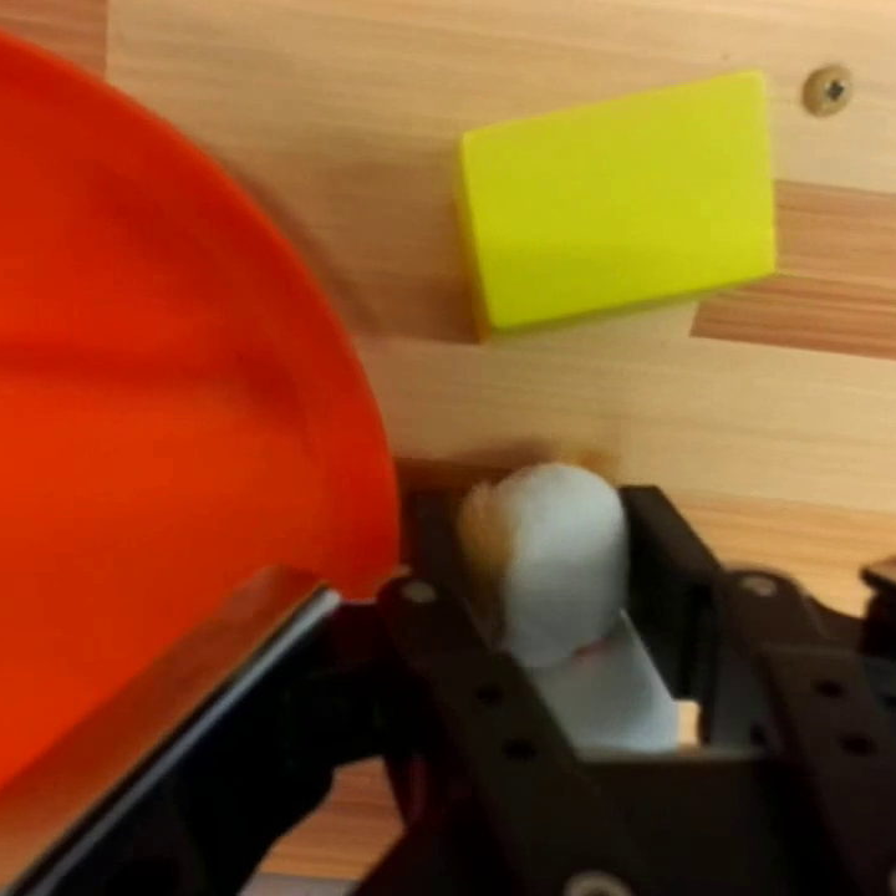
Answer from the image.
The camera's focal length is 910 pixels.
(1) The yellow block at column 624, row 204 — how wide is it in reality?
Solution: 3.0 cm
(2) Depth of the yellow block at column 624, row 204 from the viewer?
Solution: 12.7 cm
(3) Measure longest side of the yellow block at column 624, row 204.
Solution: 4.3 cm
